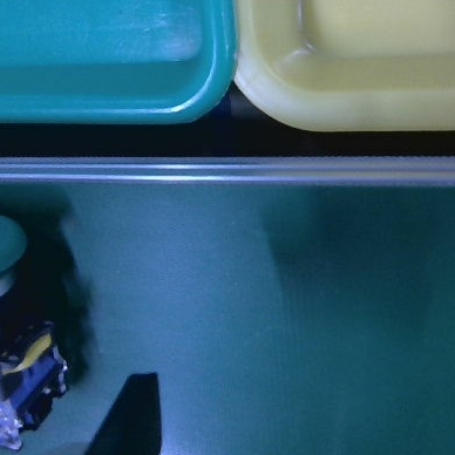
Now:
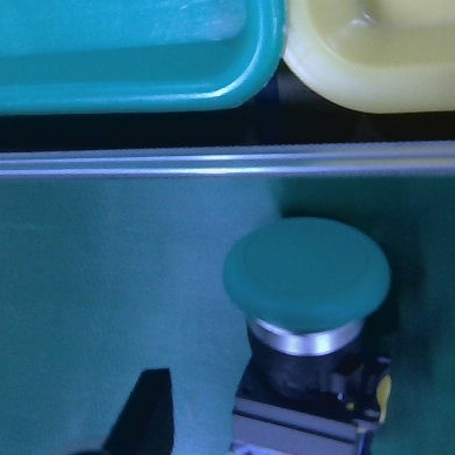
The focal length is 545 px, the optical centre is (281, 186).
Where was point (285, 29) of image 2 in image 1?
[236, 55]
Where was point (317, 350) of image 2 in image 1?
moved
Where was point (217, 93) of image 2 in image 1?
[174, 109]
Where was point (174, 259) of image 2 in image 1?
[131, 256]
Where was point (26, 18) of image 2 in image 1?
out of view
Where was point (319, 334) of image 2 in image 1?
moved
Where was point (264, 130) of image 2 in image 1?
[217, 143]
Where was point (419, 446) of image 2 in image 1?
on the gripper
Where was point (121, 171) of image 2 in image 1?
[85, 176]
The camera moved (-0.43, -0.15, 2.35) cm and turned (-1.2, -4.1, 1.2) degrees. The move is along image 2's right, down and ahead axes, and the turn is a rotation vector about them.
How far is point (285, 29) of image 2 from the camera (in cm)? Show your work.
Same point in image 1: (236, 55)
Lens distortion: small
Without the rotation = (236, 55) rotated by (1.2, 4.1, -1.2) degrees = (272, 44)
Disparity in y = 44 - 29 = 15 px
Pixels from centre = 44 - 186 = -142 px
Depth = (focal length * move down - pixels from centre * move ahead) / disparity = (545 * (-0.15) - (-142) * 2.35) / 15 = (-81.75 - (-333.7)) / 15 = 251.95 / 15 = 16.8 cm
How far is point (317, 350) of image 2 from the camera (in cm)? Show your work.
Same point in image 1: it moved, so can't triangulate
Depth by eye ≈ 12.8 cm
